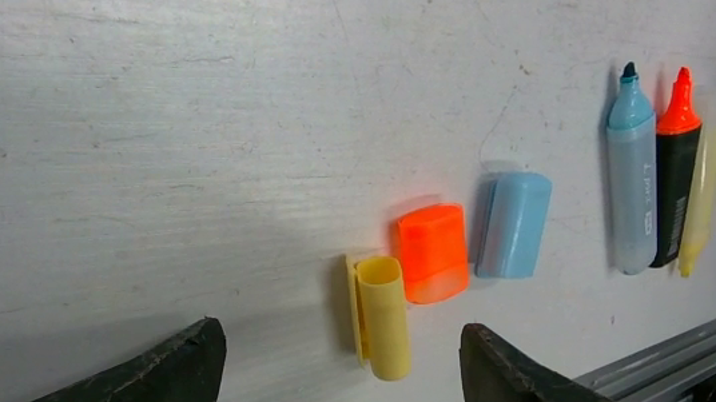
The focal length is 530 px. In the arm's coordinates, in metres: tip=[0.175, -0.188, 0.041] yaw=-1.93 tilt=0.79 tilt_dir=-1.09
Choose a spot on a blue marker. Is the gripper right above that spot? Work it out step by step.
Blue marker: at (631, 126)
Spot straight below the gripper: (289, 300)
Error right in the image ≈ 0.157 m
Error up in the image ≈ 0.052 m
Image right, in the arm's axes = (cos(yaw), sin(yaw)) = (cos(-1.93), sin(-1.93)) = (-0.352, -0.936)
Image up, in the arm's axes = (-sin(yaw), cos(yaw)) = (0.936, -0.352)
Move = error right × image right + error up × image up = 0.157 × (-0.352, -0.936) + 0.052 × (0.936, -0.352) = (-0.007, -0.165) m
New position = tip + move = (0.175, -0.188) + (-0.007, -0.165) = (0.168, -0.353) m
Length of the move = √((-0.007)² + (-0.165)²) = 0.165 m
Lined up (within 0.02 m)? 0.165 ≥ 0.02, so no
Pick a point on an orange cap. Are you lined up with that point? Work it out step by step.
Orange cap: at (432, 242)
Spot straight below the gripper: (289, 300)
Error right in the image ≈ 0.048 m
Error up in the image ≈ 0.016 m
Image right, in the arm's axes = (cos(yaw), sin(yaw)) = (cos(-1.93), sin(-1.93)) = (-0.352, -0.936)
Image up, in the arm's axes = (-sin(yaw), cos(yaw)) = (0.936, -0.352)
Move = error right × image right + error up × image up = 0.048 × (-0.352, -0.936) + 0.016 × (0.936, -0.352) = (-0.002, -0.051) m
New position = tip + move = (0.175, -0.188) + (-0.002, -0.051) = (0.173, -0.239) m
Length of the move = √((-0.002)² + (-0.051)²) = 0.051 m
Lined up (within 0.02 m)? 0.051 ≥ 0.02, so no
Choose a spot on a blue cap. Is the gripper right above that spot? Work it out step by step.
Blue cap: at (518, 203)
Spot straight below the gripper: (289, 300)
Error right in the image ≈ 0.085 m
Error up in the image ≈ 0.027 m
Image right, in the arm's axes = (cos(yaw), sin(yaw)) = (cos(-1.93), sin(-1.93)) = (-0.352, -0.936)
Image up, in the arm's axes = (-sin(yaw), cos(yaw)) = (0.936, -0.352)
Move = error right × image right + error up × image up = 0.085 × (-0.352, -0.936) + 0.027 × (0.936, -0.352) = (-0.005, -0.089) m
New position = tip + move = (0.175, -0.188) + (-0.005, -0.089) = (0.170, -0.277) m
Length of the move = √((-0.005)² + (-0.089)²) = 0.089 m
Lined up (within 0.02 m)? 0.089 ≥ 0.02, so no
